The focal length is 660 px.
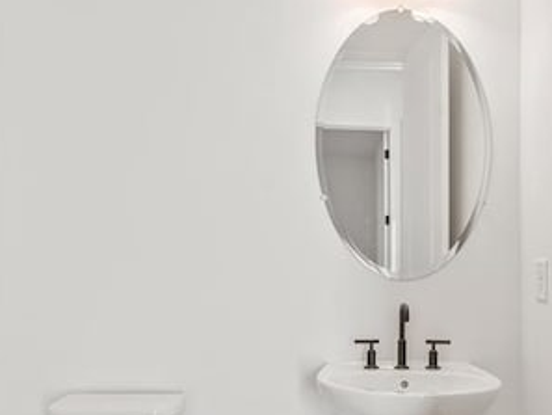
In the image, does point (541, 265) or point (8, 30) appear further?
point (8, 30)

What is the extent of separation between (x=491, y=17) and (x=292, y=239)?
94cm

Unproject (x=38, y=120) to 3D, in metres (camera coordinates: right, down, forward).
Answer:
(-0.70, -0.25, 2.12)

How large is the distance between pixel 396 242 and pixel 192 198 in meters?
0.64

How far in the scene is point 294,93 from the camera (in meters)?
2.09

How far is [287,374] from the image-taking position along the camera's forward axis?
6.60ft

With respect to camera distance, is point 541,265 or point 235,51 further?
point 235,51

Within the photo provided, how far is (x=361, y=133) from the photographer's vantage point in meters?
2.07

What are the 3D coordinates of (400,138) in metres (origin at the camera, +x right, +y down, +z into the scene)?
(0.40, -0.22, 2.07)

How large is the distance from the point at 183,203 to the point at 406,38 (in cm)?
86

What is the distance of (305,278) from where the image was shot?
6.67ft

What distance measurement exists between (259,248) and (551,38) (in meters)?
1.03

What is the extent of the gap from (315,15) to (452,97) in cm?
49

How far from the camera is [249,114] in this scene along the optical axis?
2.08 meters

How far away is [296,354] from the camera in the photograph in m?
2.01

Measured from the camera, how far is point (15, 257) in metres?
2.08

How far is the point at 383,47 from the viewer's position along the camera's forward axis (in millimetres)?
2082

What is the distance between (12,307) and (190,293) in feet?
1.73

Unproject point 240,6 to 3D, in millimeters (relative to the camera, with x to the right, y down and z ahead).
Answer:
(-97, -606, 2109)

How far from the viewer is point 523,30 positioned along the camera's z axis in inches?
80.0
